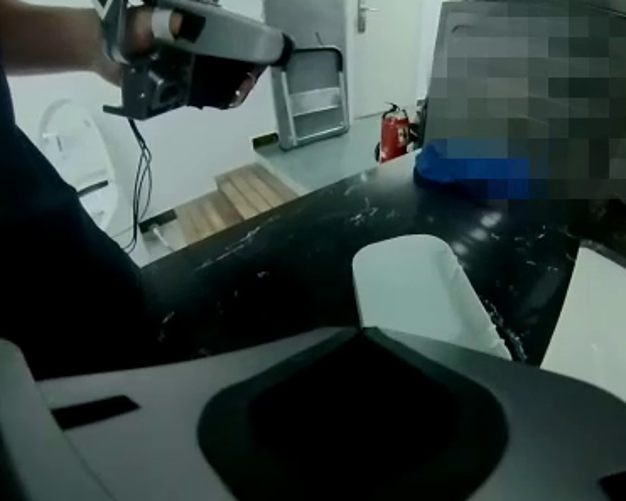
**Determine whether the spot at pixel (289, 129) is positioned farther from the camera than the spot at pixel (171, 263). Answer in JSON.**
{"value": true}

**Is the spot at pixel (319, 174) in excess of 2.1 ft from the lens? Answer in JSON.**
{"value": true}

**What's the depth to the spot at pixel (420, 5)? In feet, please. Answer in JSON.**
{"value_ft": 5.5}

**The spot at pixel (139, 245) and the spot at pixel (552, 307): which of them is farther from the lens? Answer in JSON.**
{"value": "spot at pixel (139, 245)"}

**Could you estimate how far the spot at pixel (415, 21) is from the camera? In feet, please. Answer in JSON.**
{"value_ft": 5.9}

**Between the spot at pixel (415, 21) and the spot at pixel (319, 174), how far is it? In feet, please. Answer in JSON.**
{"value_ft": 6.8}

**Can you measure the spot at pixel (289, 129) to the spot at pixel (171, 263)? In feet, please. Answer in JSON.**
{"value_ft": 5.5}

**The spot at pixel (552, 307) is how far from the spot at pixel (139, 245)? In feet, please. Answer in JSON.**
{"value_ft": 6.0}

